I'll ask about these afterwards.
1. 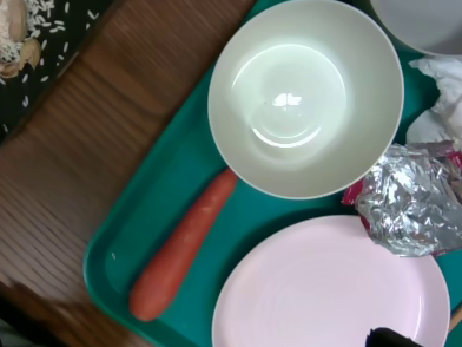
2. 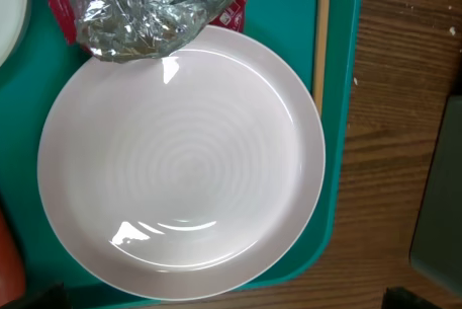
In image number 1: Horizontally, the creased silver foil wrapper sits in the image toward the right.
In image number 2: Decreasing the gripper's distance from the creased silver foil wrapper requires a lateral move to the left.
